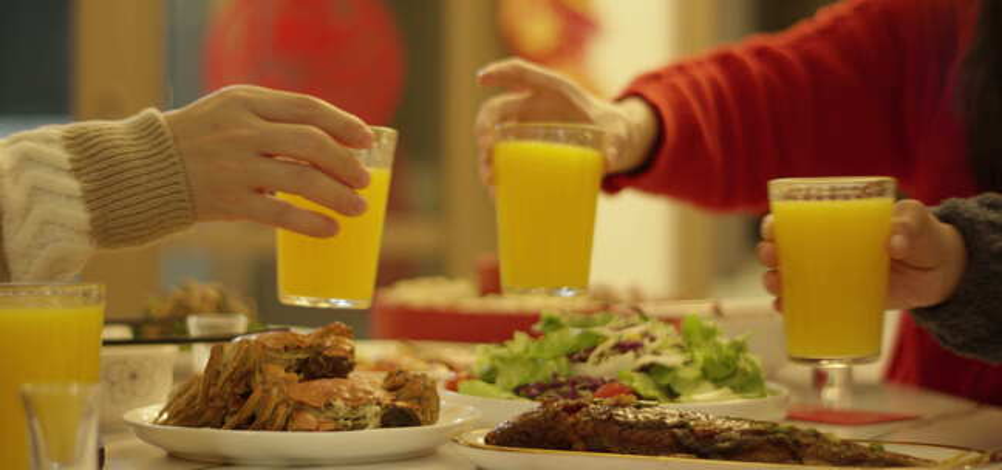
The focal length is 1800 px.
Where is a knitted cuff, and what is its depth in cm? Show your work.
Pixel: (130, 180)
Edges: (99, 121), (160, 237)
Apparent size = √((160 − 99)² + (237 − 121)²) = 131 px
Real size ≈ 9.6 cm
Depth = focal length × real size ÷ apparent size = 1800 × 9.6 ÷ 131 = 131.9 cm
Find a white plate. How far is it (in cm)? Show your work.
Pixel: (724, 407)
Edges: (443, 401), (786, 407)
Apparent size = √((786 − 443)² + (407 − 401)²) = 343 px
Real size ≈ 24.8 cm
Depth = focal length × real size ÷ apparent size = 1800 × 24.8 ÷ 343 = 130.1 cm
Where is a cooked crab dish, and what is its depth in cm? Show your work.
Pixel: (299, 387)
Edges: (175, 390), (435, 390)
Apparent size = 435 − 175 = 260 px
Real size ≈ 17.3 cm
Depth = focal length × real size ÷ apparent size = 1800 × 17.3 ÷ 260 = 119.8 cm
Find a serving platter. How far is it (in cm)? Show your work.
Pixel: (299, 441)
Edges: (144, 441), (472, 425)
Apparent size = √((472 − 144)² + (441 − 425)²) = 328 px
Real size ≈ 21.3 cm
Depth = focal length × real size ÷ apparent size = 1800 × 21.3 ÷ 328 = 116.9 cm
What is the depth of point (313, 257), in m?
1.41
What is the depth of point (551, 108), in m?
1.64
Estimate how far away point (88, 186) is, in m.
1.30
